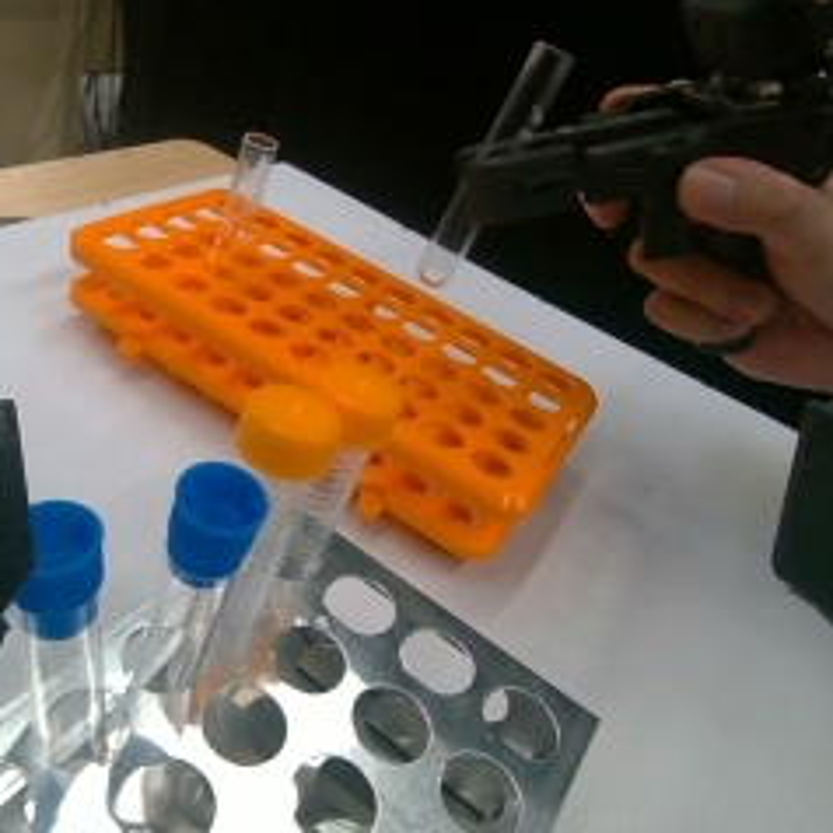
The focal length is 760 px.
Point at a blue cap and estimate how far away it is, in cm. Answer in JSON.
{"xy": [222, 505], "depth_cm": 13.4}
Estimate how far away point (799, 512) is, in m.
0.09
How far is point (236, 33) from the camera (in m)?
1.39
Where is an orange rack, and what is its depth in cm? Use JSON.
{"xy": [246, 309], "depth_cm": 34.4}
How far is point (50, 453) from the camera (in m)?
0.31
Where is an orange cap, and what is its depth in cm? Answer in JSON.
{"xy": [288, 435], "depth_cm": 15.2}
